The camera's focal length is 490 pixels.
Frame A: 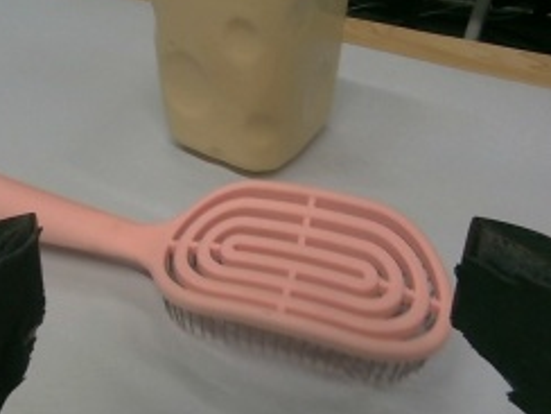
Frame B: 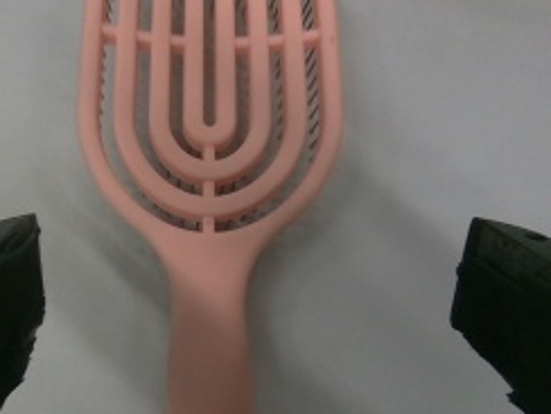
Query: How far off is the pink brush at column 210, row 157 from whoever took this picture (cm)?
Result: 13.5 centimetres
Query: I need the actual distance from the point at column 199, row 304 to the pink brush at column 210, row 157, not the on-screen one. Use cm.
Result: 4.0 centimetres
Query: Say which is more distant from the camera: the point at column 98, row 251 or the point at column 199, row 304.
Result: the point at column 98, row 251
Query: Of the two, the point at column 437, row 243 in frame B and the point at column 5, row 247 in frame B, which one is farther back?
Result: the point at column 437, row 243 in frame B
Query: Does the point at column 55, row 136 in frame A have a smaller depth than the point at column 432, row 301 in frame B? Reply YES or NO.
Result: NO
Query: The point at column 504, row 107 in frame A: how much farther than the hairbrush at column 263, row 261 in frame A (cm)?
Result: 14.9 centimetres
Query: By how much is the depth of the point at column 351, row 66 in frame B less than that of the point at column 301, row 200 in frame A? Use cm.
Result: 3.2 centimetres
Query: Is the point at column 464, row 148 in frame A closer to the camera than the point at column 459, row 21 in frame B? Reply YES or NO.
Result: NO
